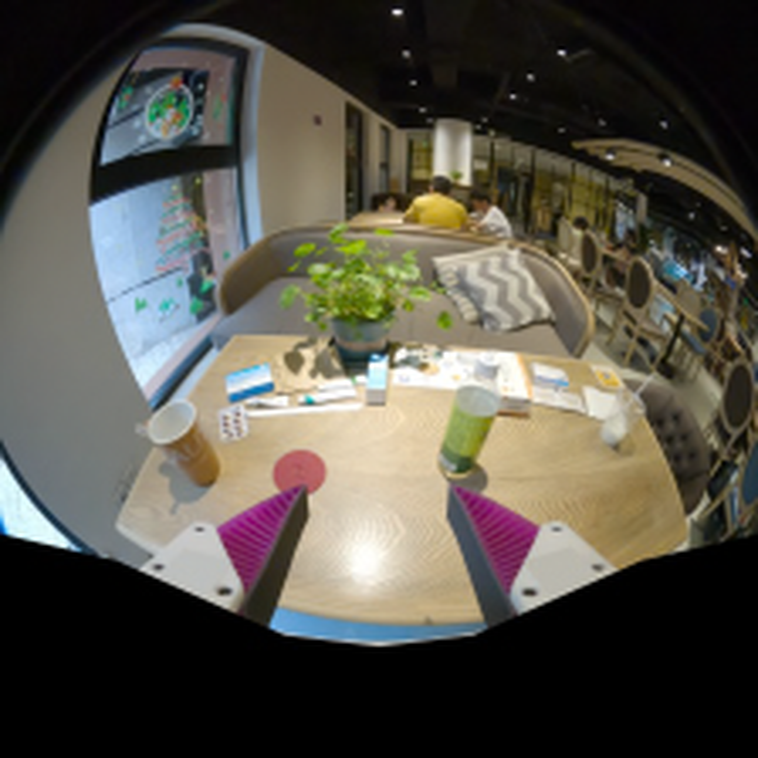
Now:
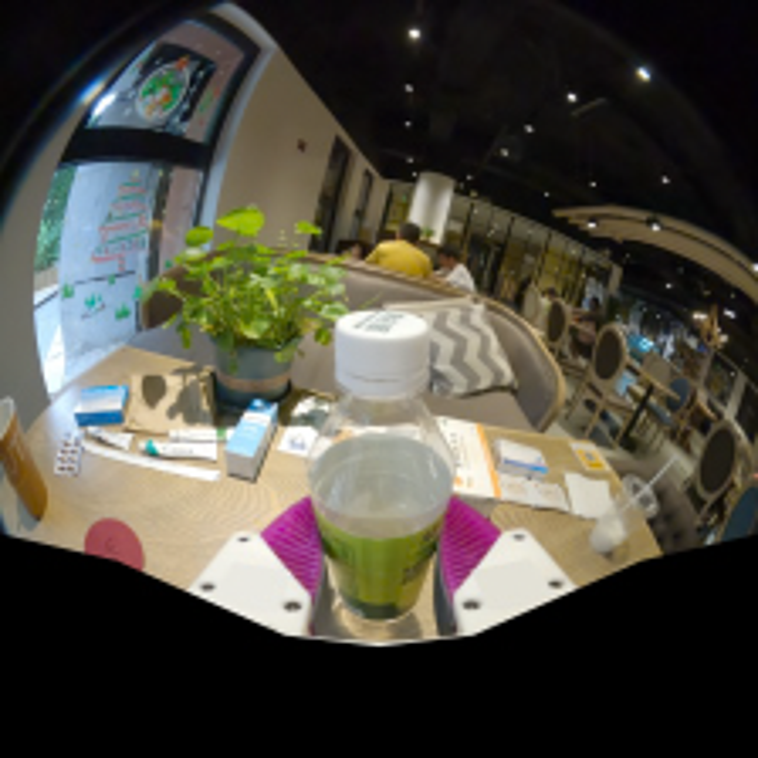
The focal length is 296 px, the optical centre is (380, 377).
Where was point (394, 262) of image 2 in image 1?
[432, 214]
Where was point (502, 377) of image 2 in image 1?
[541, 312]
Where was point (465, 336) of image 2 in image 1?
[506, 280]
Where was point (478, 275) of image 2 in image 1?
[512, 208]
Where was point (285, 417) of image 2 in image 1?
[391, 363]
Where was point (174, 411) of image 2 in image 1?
[314, 372]
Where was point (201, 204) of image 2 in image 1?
[243, 196]
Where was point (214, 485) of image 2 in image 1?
[360, 412]
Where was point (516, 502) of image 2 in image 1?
[545, 404]
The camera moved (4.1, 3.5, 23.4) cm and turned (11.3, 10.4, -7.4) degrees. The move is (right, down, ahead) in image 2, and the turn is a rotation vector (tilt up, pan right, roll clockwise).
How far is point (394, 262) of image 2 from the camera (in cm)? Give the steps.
Match in image 1: (432, 214)
Lens distortion: too large to triangulate
Depth ≈ 195.4 cm
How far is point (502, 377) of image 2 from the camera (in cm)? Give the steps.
Match in image 1: (541, 312)
Lens distortion: too large to triangulate
Depth ≈ 117.5 cm
